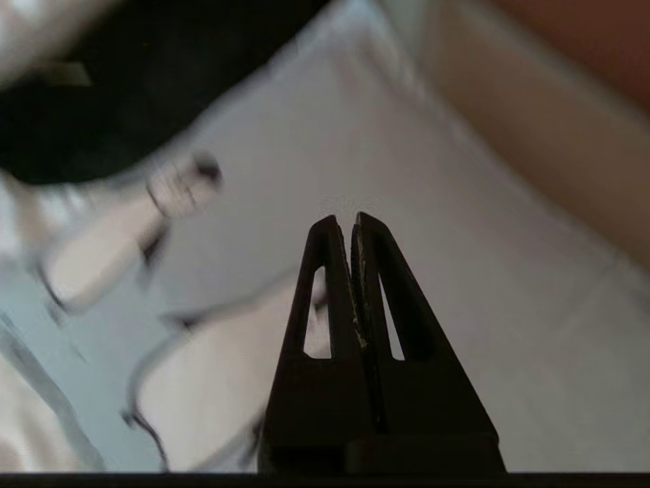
point (248, 363) depth value - 0.203 meters
shallower of point (28, 43) and point (217, 453) - point (217, 453)
distant one of point (183, 342), point (133, 45) - point (133, 45)
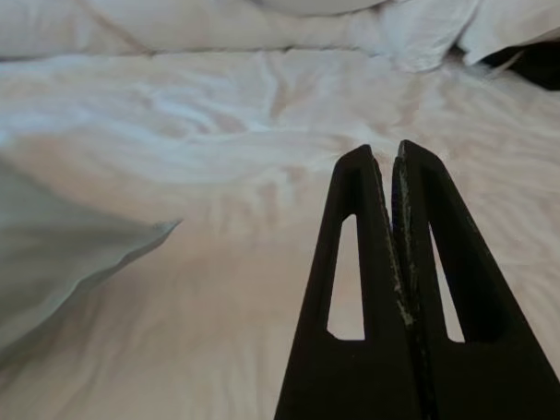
point (257, 256) depth value - 0.696 meters
shallower of point (38, 13) and point (69, 300) - point (69, 300)
distant one of point (212, 339), point (559, 244) - point (559, 244)
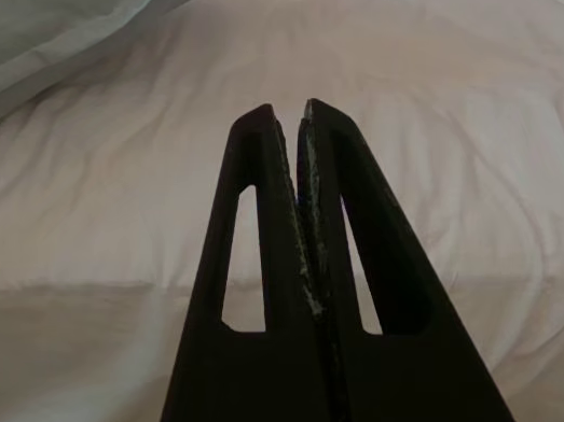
point (537, 155) depth value - 0.495 meters
shallower of point (194, 36) and point (505, 343) - point (505, 343)
distant one of point (264, 55), point (121, 148) - point (264, 55)
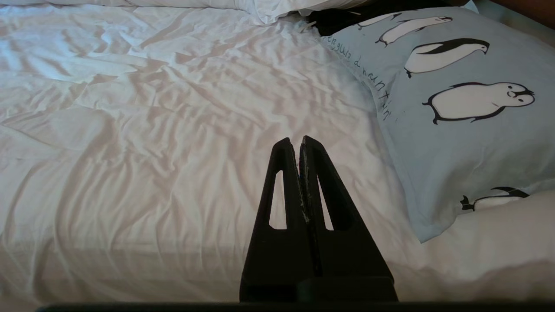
point (209, 156) depth value - 0.488 meters
shallower of point (514, 41) and point (271, 82) - point (514, 41)
distant one of point (285, 114), point (454, 187) - point (285, 114)
